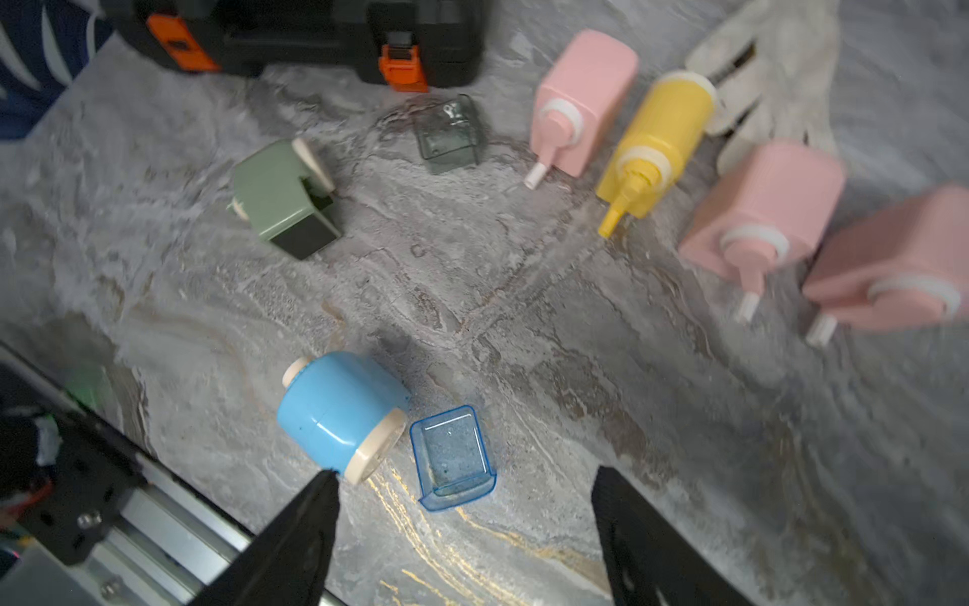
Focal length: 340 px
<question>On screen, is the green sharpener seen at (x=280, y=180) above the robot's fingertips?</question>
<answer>Yes.</answer>
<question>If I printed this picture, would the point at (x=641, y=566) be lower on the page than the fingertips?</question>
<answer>Yes.</answer>
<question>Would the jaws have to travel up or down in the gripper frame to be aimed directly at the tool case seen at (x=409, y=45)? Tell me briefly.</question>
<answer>Move the gripper up.</answer>
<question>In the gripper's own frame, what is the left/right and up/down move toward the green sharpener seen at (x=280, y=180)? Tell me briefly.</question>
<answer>You'd go 15.6cm left and 4.4cm up.</answer>
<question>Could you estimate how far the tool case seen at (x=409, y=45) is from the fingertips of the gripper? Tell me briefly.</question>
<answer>I'd put it at 34.6cm.</answer>
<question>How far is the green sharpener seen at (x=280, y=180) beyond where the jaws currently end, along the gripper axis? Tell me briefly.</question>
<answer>Something like 22.3cm.</answer>
